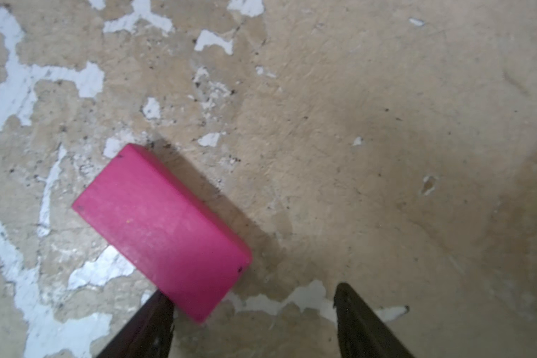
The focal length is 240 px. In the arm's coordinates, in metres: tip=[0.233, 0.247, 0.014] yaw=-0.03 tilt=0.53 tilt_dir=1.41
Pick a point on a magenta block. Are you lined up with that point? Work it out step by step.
Magenta block: at (162, 230)
Going straight down, the gripper lands at: (250, 292)
Error right in the picture ≈ -0.032 m
Error up in the picture ≈ 0.027 m
Picture right, in the arm's axes = (cos(yaw), sin(yaw)) = (cos(-0.03), sin(-0.03)) = (1.000, -0.030)
Picture up, in the arm's axes = (-sin(yaw), cos(yaw)) = (0.030, 1.000)
Move = error right × picture right + error up × picture up = -0.032 × (1.000, -0.030) + 0.027 × (0.030, 1.000) = (-0.031, 0.028) m
Goal = tip + move = (0.233, 0.247) + (-0.031, 0.028) = (0.202, 0.275) m
Length of the move = √((-0.031)² + 0.028²) = 0.042 m
Lined up (within 0.02 m)? 0.042 ≥ 0.02, so no
